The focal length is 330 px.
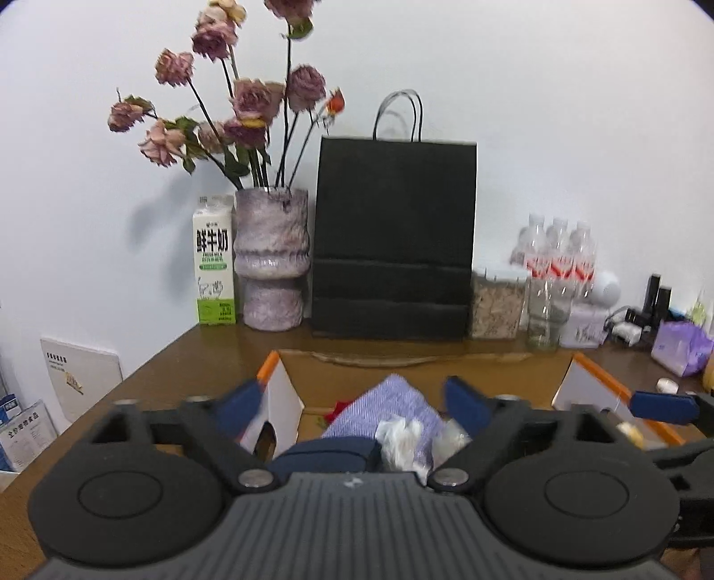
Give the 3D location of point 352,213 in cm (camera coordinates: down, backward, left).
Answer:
(-13.5, -51.7, 0.4)

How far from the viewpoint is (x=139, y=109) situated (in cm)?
40.7

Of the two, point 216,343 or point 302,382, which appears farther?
point 216,343

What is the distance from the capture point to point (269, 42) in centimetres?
52.7

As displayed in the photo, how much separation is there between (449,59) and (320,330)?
58.7 cm

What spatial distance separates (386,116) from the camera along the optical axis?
0.567 meters

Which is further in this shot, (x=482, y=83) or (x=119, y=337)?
(x=119, y=337)

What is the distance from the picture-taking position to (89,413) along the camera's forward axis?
276 millimetres

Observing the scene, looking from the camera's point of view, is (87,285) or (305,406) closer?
(305,406)

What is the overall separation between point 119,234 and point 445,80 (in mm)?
810

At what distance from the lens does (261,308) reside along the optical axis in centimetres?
56.1

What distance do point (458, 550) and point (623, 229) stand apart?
33.18 inches

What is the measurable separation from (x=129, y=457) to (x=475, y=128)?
2.249 feet

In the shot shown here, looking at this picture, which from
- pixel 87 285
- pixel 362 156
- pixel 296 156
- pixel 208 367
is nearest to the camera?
pixel 208 367

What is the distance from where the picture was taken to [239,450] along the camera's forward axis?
6.8 cm

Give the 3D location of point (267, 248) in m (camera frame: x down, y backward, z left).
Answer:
(-0.080, -0.518, 0.140)

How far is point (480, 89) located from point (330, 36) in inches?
12.58

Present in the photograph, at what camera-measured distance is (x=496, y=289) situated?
1.739 ft

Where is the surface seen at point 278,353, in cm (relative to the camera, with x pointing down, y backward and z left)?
(5.4, -31.9, 7.5)

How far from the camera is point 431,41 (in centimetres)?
51.2

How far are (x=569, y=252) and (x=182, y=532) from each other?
73.4 centimetres

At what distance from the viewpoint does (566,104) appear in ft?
1.713

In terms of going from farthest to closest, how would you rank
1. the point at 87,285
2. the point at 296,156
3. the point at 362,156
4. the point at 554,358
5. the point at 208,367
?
the point at 87,285 > the point at 296,156 > the point at 362,156 > the point at 208,367 > the point at 554,358
